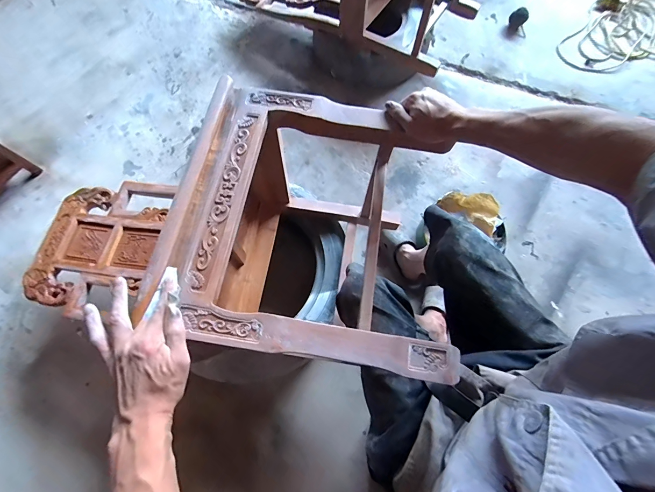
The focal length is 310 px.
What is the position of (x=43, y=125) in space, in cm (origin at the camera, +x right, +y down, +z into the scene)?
(-114.2, -48.5, 123.6)

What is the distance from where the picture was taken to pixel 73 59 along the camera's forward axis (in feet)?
4.505

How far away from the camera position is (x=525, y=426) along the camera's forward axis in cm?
24.6

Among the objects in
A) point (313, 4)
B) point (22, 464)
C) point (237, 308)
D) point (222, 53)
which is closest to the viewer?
point (237, 308)

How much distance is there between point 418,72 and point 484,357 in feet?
3.434

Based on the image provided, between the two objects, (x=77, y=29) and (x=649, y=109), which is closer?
(x=649, y=109)

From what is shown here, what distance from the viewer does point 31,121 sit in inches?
48.62

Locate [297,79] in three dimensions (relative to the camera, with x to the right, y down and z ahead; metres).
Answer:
(-0.128, -0.714, 1.324)

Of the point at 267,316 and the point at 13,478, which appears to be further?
the point at 13,478

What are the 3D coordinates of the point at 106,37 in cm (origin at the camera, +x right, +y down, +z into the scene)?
(-102.9, -96.9, 143.1)

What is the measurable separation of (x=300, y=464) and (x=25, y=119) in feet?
5.377

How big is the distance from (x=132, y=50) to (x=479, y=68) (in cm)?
156.2

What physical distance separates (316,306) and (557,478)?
65.5 cm

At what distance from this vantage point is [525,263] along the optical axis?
1044 millimetres

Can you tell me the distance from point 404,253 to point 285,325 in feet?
2.116

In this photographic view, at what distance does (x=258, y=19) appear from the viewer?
1442 mm

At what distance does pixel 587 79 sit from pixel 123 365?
182.5 centimetres

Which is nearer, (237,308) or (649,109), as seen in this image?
(237,308)

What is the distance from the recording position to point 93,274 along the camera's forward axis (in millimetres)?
819

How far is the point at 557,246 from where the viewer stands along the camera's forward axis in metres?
1.078

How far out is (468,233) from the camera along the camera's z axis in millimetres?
575

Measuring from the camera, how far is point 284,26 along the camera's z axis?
1.407 m

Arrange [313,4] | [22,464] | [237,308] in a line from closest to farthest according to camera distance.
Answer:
[237,308] < [22,464] < [313,4]
